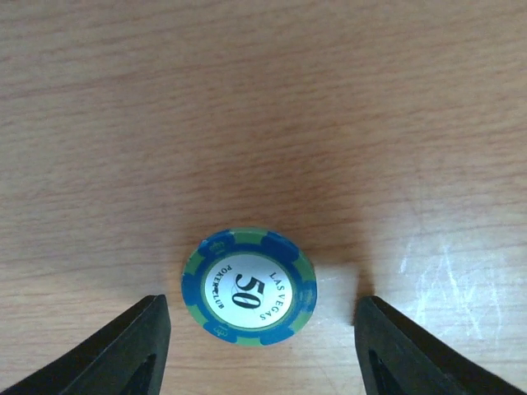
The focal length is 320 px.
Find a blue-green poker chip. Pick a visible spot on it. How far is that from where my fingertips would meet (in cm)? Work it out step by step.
Where the fingertips would meet: pixel (262, 315), depth ≈ 9.5 cm
Blue-green poker chip: pixel (249, 281), depth ≈ 9.2 cm
Forward = object depth - fingertip depth = 9.2 - 9.5 = -0.3 cm
Right of the fingertips ≈ -0.4 cm
Down from the fingertips ≈ -1.1 cm
Total distance = √(forward² + right² + down²) = √((-0.3)² + (-0.4)² + (-1.1)²) = 1.2 cm
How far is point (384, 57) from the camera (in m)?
0.072
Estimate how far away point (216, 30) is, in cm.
7.4
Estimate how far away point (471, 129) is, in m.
0.076
